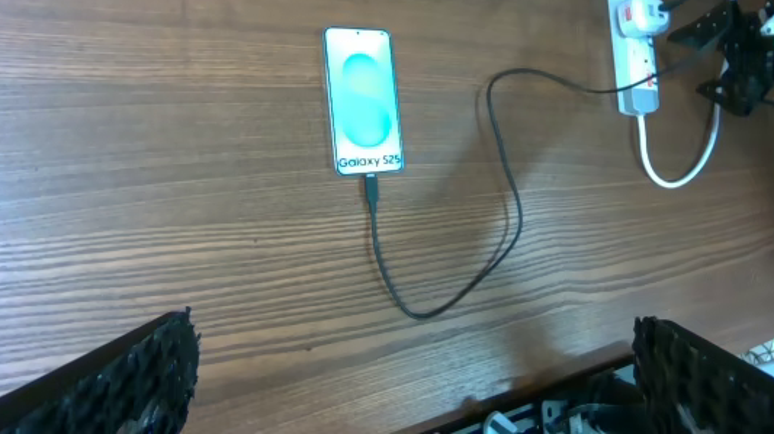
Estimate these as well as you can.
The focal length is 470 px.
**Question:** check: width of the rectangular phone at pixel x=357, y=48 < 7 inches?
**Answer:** Yes

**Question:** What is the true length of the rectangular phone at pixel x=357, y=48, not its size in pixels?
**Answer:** 0.143 metres

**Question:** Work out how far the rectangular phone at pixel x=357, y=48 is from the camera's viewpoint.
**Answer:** 0.468 metres

